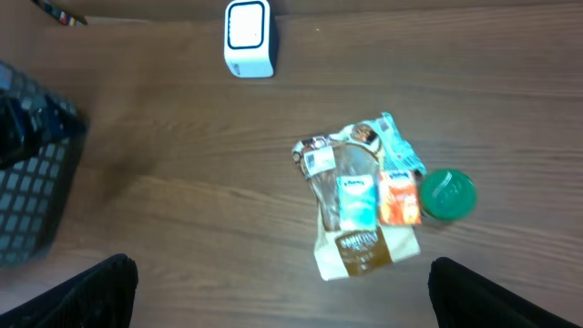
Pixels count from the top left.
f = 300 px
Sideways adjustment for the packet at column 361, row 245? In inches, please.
4.0 in right.
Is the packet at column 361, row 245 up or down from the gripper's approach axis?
Down.
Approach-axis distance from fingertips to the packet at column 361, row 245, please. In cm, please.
26.8 cm.
